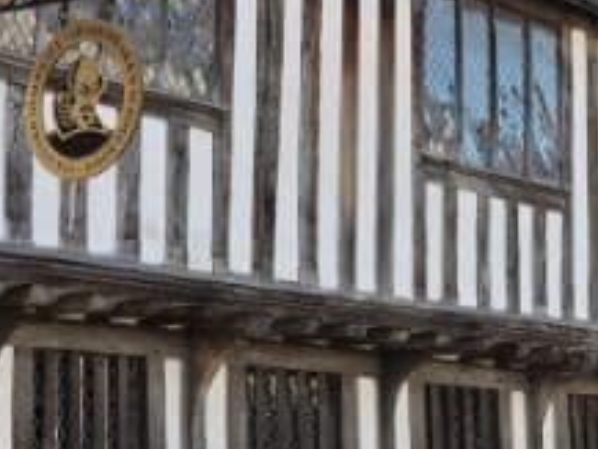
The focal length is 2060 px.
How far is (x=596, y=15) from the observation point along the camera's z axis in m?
15.3

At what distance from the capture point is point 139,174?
11284mm

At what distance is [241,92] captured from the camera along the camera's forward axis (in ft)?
39.7

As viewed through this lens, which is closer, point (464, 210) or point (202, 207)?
point (202, 207)

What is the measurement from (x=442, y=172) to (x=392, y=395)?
1.54 meters

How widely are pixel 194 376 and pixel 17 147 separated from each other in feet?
6.68

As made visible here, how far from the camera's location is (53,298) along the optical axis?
10.5 metres

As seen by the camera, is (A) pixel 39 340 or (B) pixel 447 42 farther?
(B) pixel 447 42

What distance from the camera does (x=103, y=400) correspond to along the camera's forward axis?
11445 millimetres

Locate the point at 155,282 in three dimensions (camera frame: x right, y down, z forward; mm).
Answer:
(-762, 307, 10992)

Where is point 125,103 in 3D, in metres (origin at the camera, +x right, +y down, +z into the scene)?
(-0.82, -0.58, 9.79)

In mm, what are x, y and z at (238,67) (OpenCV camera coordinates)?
(-355, -923, 12085)

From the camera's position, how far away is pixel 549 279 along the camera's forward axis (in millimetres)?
14853

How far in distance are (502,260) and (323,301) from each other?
253 centimetres

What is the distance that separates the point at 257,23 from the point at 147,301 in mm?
2128

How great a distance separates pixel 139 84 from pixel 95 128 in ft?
1.77

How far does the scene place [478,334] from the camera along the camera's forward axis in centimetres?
1358

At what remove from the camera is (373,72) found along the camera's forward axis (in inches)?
521

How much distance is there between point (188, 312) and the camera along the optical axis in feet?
37.5

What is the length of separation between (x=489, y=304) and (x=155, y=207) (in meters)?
3.53
